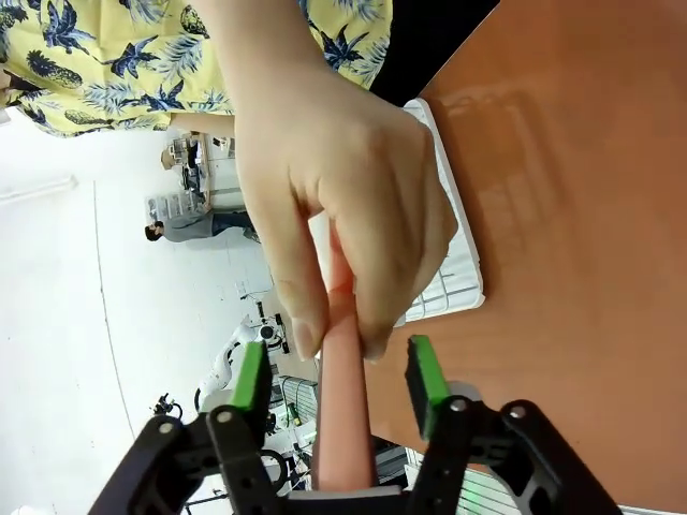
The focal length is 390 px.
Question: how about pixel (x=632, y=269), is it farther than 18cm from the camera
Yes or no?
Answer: yes

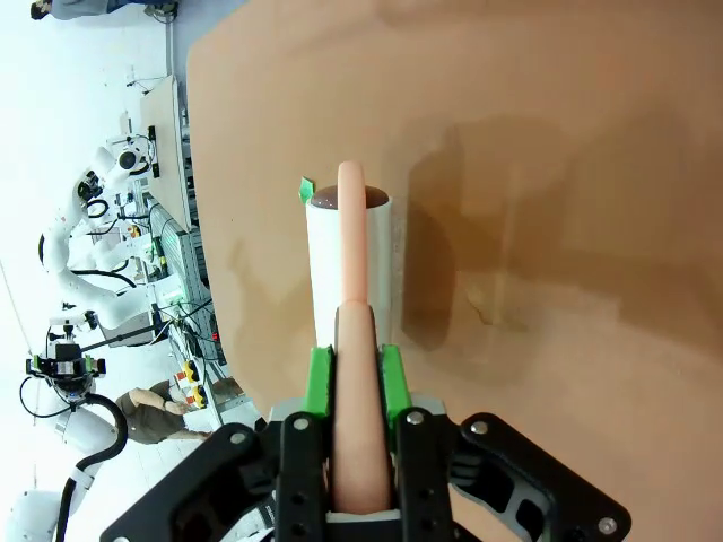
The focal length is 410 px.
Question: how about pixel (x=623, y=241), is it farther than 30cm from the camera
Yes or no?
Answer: no

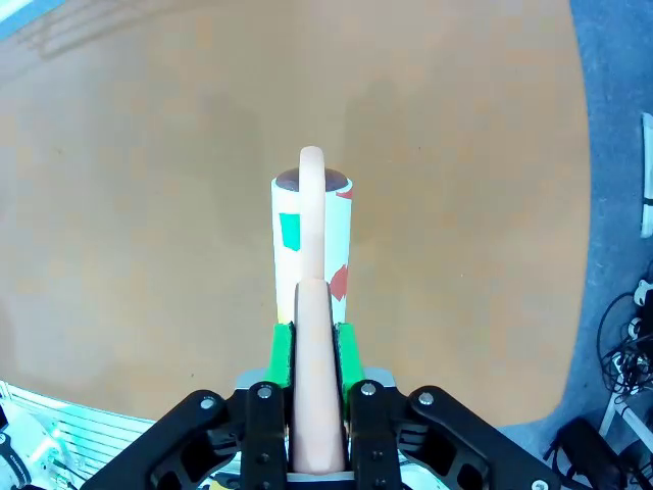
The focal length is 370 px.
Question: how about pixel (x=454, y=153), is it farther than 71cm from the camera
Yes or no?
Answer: no

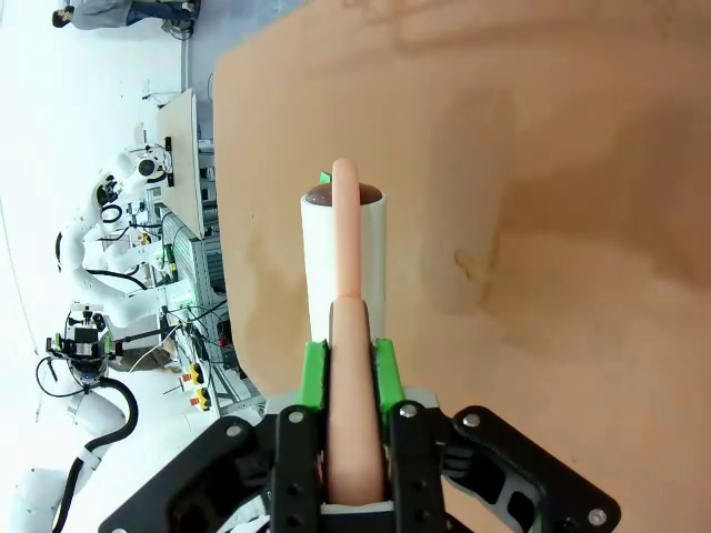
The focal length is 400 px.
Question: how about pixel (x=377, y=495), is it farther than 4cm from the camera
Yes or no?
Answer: yes

